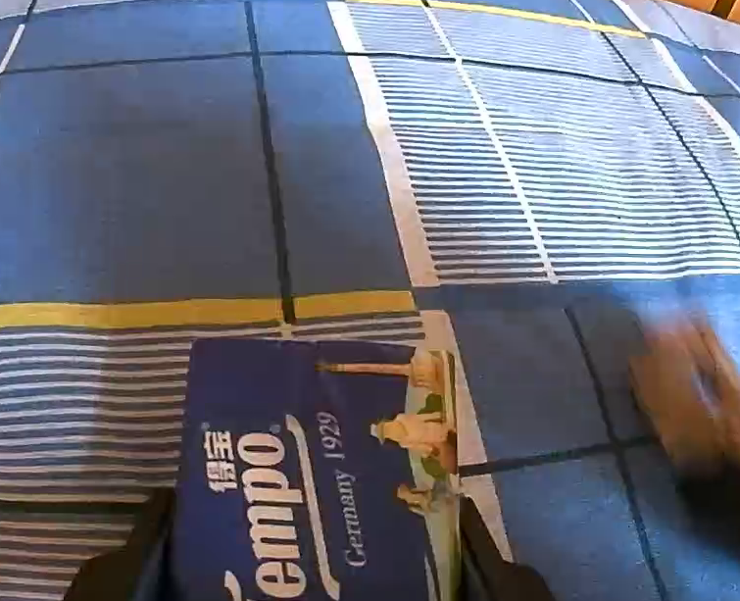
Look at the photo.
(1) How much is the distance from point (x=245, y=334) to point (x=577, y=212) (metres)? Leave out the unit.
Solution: 0.118
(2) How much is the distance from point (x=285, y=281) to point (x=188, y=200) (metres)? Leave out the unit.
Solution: 0.040
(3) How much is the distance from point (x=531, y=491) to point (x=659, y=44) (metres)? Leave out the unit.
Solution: 0.272
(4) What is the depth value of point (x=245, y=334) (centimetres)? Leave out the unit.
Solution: 14.5
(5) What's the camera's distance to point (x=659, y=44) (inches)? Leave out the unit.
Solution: 11.3
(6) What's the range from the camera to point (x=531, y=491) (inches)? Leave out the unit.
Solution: 5.3
